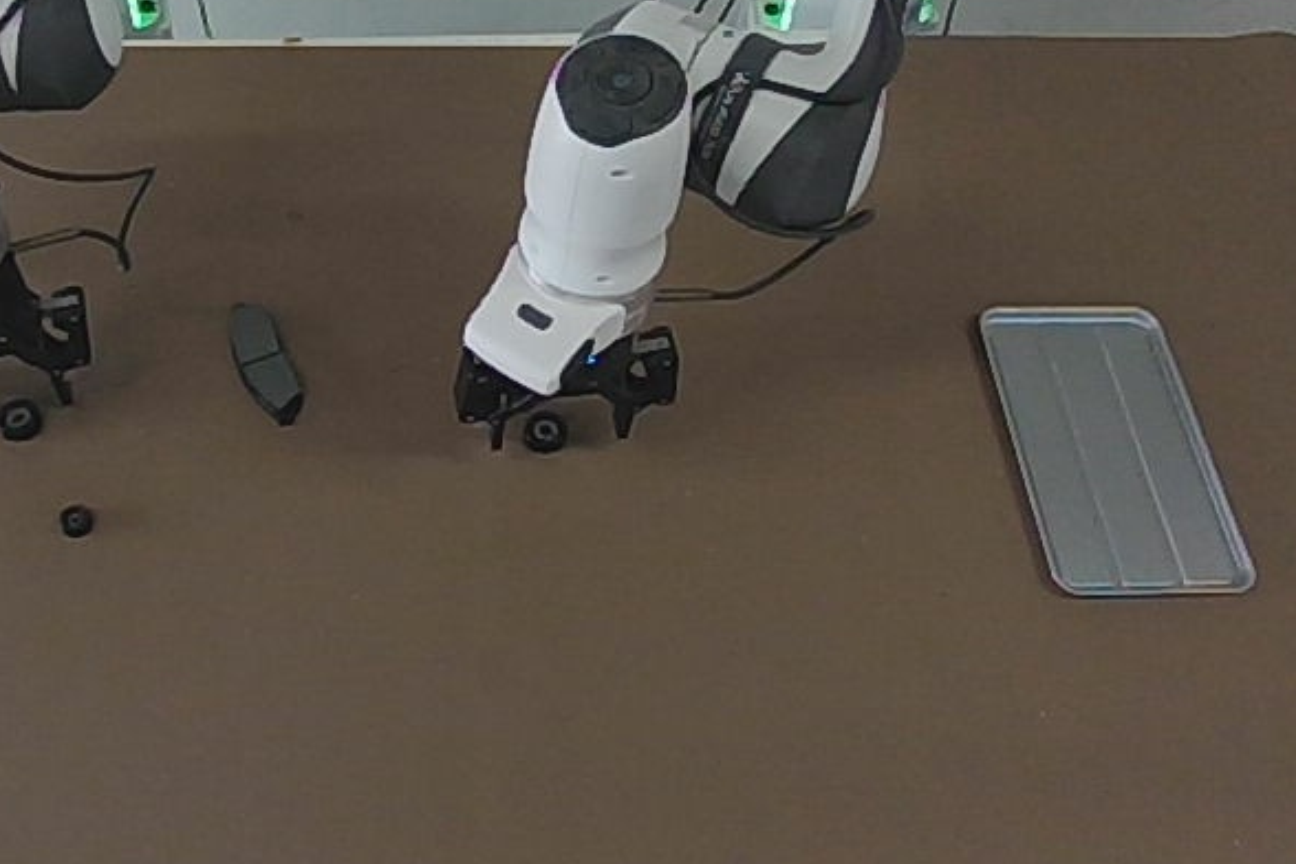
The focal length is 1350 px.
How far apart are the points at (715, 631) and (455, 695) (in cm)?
18.2
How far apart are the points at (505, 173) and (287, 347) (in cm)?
25.0
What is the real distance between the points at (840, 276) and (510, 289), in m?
0.405
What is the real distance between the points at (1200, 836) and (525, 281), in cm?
54.8
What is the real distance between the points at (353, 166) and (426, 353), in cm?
20.4
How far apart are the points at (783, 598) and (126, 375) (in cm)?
51.0
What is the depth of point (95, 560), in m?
0.941
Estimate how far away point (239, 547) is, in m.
0.947
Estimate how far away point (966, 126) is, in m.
1.184
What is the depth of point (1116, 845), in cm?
83.8
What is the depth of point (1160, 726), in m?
0.884
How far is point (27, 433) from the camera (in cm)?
99.6
